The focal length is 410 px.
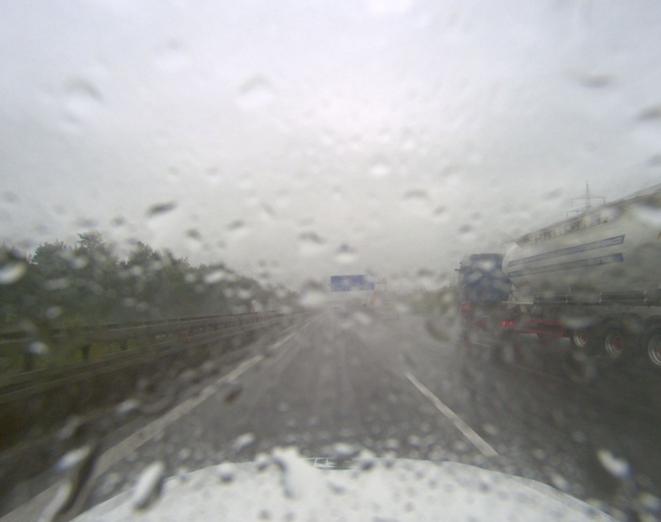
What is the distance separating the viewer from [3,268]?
3689 centimetres

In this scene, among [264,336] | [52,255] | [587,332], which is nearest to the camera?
[587,332]

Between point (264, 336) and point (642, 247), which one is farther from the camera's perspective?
point (264, 336)

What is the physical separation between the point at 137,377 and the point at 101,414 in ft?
8.45

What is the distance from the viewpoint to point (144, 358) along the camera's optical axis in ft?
27.5

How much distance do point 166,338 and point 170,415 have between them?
5658 millimetres

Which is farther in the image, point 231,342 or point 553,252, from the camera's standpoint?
point 231,342

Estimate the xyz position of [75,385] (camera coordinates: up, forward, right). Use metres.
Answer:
(-1.95, 6.26, -3.99)

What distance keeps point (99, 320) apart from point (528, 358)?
13.1 meters

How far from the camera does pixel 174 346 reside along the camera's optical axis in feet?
33.2

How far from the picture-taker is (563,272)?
11.4m

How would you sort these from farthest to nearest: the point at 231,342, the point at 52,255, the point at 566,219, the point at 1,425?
1. the point at 52,255
2. the point at 231,342
3. the point at 566,219
4. the point at 1,425

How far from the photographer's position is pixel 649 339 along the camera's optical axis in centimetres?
825

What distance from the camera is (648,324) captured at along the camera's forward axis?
7.99 m

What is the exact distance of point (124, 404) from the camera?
259 inches

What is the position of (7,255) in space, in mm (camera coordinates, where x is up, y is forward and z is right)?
(328, 37143, -29015)

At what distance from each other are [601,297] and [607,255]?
1.09m

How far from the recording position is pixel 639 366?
8436 millimetres

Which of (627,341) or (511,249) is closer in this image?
(627,341)

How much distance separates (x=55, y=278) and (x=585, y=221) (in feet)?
167

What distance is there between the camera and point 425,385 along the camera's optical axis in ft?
23.8

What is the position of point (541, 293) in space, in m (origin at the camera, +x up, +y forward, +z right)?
(-1.06, 12.80, 6.56)

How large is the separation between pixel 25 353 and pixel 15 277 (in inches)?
1548
